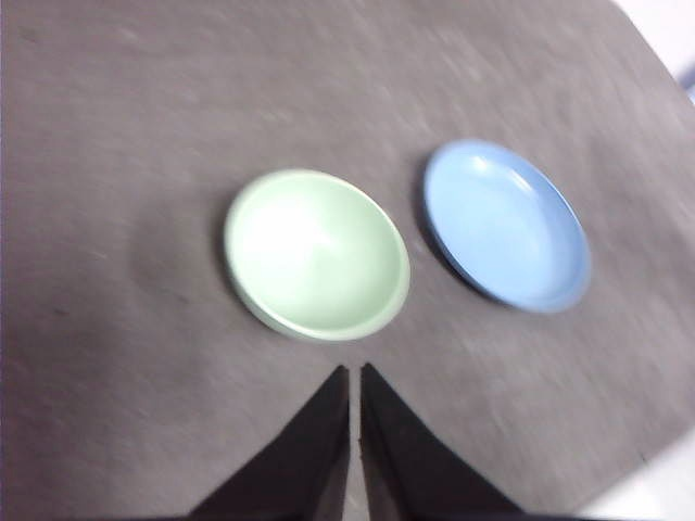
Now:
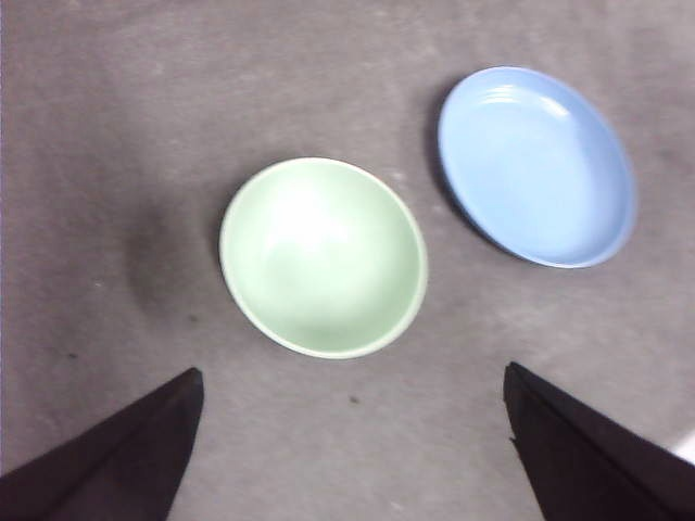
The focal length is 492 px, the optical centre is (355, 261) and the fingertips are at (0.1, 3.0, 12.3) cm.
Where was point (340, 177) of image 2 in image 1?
[340, 193]
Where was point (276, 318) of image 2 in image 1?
[268, 296]
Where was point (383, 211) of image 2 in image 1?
[374, 227]
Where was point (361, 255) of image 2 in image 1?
[348, 265]
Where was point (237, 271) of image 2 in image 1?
[238, 254]
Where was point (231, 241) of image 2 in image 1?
[238, 227]
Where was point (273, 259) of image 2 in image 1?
[274, 251]
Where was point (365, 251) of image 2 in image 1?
[352, 262]
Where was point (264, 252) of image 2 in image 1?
[266, 243]
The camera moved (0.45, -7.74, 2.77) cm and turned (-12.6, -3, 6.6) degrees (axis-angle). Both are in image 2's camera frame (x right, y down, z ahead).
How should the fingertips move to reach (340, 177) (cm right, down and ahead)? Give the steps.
In image 1: (340, 193)
Lens distortion: small
Without the rotation = (340, 193) rotated by (12.6, 3, -6.6) degrees = (351, 79)
Shift in y = 79 - 177 = -98 px
Pixels from centre = 79 - 261 = -182 px
Depth = (focal length * move down - pixels from centre * move ahead) / shift = (492 * (-7.74) - (-182) * 2.77) / (-98) = (-3808.08 - (-504.14)) / (-98) = -3303.94 / (-98) = 33.7 cm
Right of the camera = (x - centre x) * depth / focal length = (340 - 355) * 33.7 / 492 = -1.0 cm
Down from the camera = (y - centre y) * depth / focal length = (177 - 261) * 33.7 / 492 = -5.8 cm
From the fingertips = (right, down, depth) - fingertips = (-1.0, -5.8, 33.7) - (0.1, 3.0, 12.3) = (-1.1, -8.8, 21.4) cm
Between the fingers? no
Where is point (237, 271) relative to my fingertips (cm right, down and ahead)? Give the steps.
In image 1: (238, 254)
Lens distortion: small
Without the rotation = (238, 254) rotated by (12.6, 3, -6.6) degrees = (256, 157)
Shift in y = 157 - 271 = -114 px
Pixels from centre = 157 - 261 = -104 px
Depth = (focal length * move down - pixels from centre * move ahead) / shift = (492 * (-7.74) - (-104) * 2.77) / (-114) = (-3808.08 - (-288.08)) / (-114) = -3520 / (-114) = 30.9 cm
Right of the camera = (x - centre x) * depth / focal length = (237 - 355) * 30.9 / 492 = -7.4 cm
Down from the camera = (y - centre y) * depth / focal length = (271 - 261) * 30.9 / 492 = 0.6 cm
From the fingertips = (right, down, depth) - fingertips = (-7.4, 0.6, 30.9) - (0.1, 3.0, 12.3) = (-7.5, -2.4, 18.6) cm
Between the fingers? no
